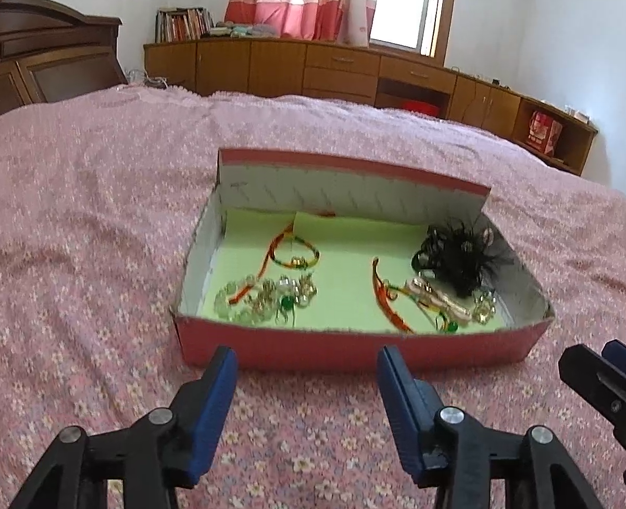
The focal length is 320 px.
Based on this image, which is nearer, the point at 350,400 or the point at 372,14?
the point at 350,400

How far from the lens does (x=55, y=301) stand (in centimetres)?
19.6

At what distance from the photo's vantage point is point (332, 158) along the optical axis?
273mm

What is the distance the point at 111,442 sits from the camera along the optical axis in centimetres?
6.1

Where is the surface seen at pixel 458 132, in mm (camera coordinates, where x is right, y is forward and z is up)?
(545, 1053, 465)

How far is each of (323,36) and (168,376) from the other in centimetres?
243.0

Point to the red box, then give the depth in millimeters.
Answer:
(361, 350), 174 millimeters

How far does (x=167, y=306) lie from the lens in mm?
212

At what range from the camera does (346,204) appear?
0.994 feet

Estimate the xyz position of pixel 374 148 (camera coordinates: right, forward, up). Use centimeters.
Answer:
(10.5, 52.3, 18.2)

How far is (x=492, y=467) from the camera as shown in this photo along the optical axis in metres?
0.059

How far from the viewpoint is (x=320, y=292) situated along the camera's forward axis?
0.254 meters

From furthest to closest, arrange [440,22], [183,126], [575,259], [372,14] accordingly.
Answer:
[440,22] > [372,14] > [183,126] > [575,259]

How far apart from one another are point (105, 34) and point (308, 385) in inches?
75.65

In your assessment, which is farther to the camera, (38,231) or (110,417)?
(38,231)

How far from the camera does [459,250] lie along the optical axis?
0.888 feet

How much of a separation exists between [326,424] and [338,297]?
0.108m

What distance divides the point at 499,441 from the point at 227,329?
136mm
